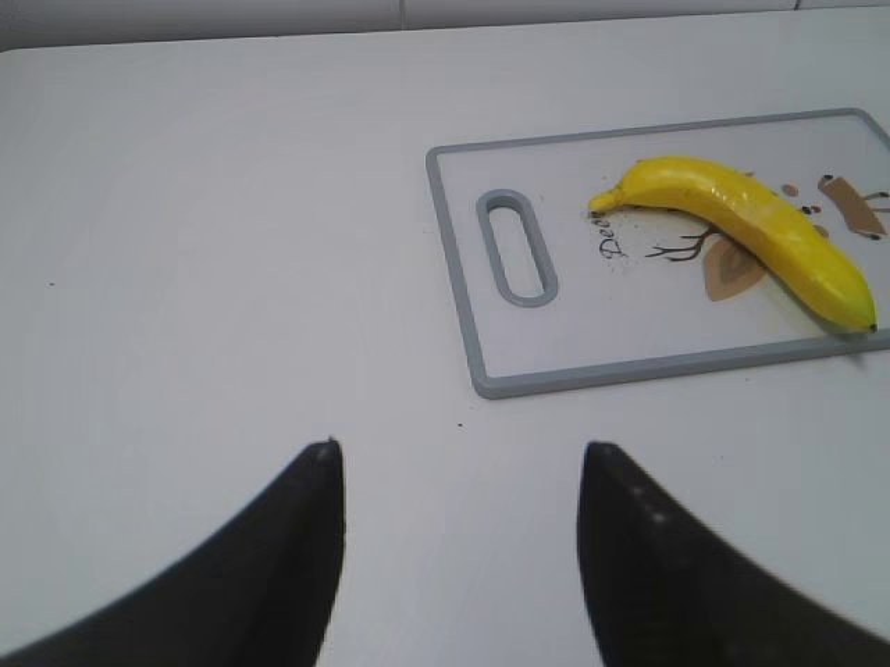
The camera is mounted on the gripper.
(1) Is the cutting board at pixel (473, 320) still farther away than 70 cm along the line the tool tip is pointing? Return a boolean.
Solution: false
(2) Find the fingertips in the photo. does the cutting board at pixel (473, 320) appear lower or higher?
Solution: higher
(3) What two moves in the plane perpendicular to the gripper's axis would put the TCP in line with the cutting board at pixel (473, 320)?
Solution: 1.1 cm right / 7.9 cm down
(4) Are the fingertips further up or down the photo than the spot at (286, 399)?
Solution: down
